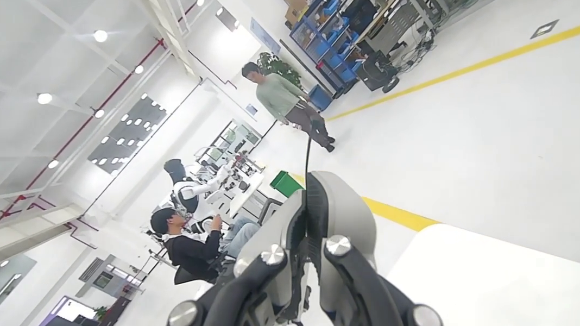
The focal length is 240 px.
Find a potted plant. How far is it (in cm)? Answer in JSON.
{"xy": [270, 63], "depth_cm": 511.2}
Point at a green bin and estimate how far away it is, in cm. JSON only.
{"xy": [282, 182], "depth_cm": 263.7}
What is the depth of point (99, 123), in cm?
584.0
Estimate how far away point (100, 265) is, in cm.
547.9
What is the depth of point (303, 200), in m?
0.115
